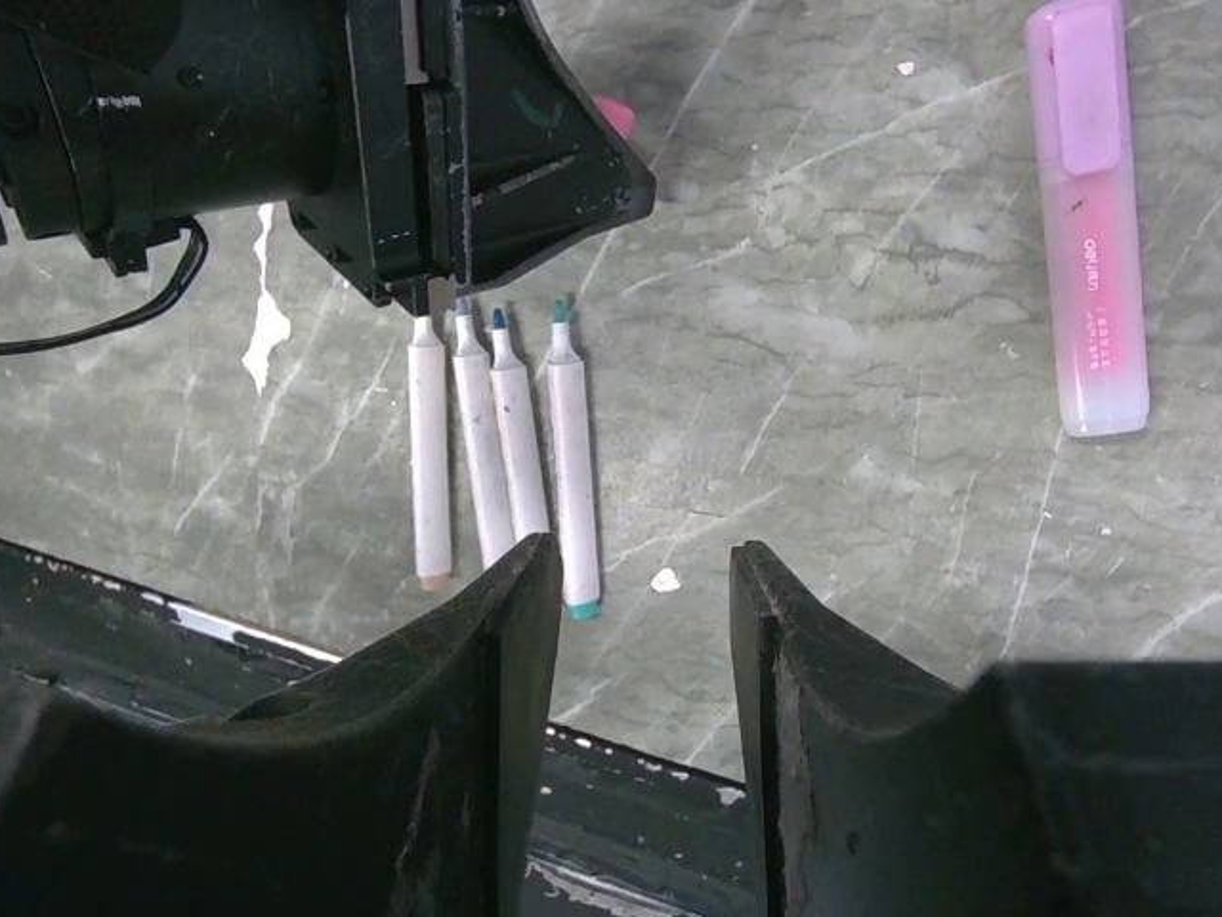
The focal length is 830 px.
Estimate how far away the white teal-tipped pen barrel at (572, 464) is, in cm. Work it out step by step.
Actual size ≈ 11.3 cm
Edge pixels: (561, 300), (584, 618)
Size in pixels = sqrt((584 - 561)^2 + (618 - 300)^2) = 319 px
Distance from the camera = focal length * actual size / size in pixels = 830 * 11.3 / 319 = 29.4 cm
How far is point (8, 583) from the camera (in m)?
0.379
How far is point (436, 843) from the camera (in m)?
0.076
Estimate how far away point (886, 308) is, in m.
0.255
